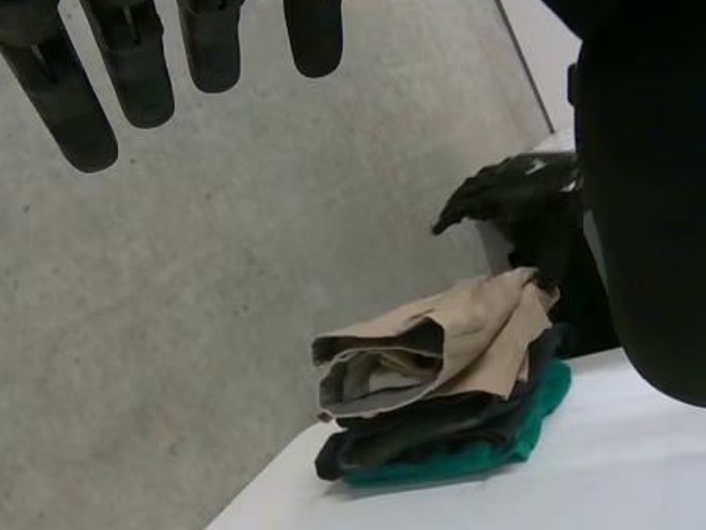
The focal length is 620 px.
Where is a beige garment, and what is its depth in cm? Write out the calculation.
Pixel: (400, 357)
Endpoints: (327, 373), (550, 323)
Span in the image = sqrt((550 - 327)^2 + (373 - 323)^2) = 229 px
Physical span: about 22.1 cm
Depth = focal length * physical span / span in the image = 620 * 22.1 / 229 = 59.8 cm
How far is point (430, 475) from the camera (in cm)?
59.4
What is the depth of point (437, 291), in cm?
143.3
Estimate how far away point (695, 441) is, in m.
0.471
